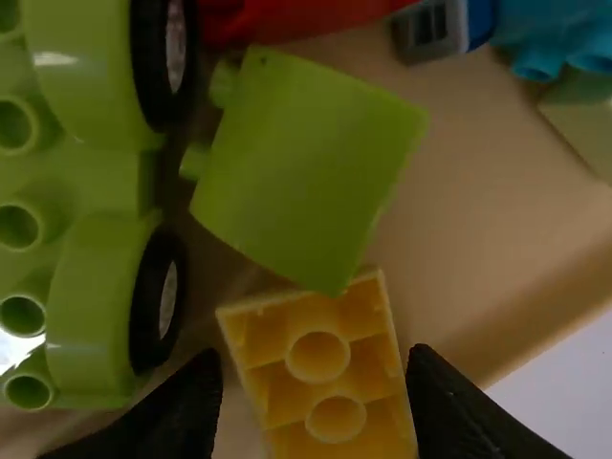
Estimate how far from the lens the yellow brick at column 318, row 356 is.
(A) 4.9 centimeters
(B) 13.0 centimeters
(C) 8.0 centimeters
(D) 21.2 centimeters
C
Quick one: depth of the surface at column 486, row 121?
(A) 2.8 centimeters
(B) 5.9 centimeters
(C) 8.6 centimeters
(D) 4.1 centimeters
C
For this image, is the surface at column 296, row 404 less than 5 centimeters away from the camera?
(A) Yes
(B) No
B
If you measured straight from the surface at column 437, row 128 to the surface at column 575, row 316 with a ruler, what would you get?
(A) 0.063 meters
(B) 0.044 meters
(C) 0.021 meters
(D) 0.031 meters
A
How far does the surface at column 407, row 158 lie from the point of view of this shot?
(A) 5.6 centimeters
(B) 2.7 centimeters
A
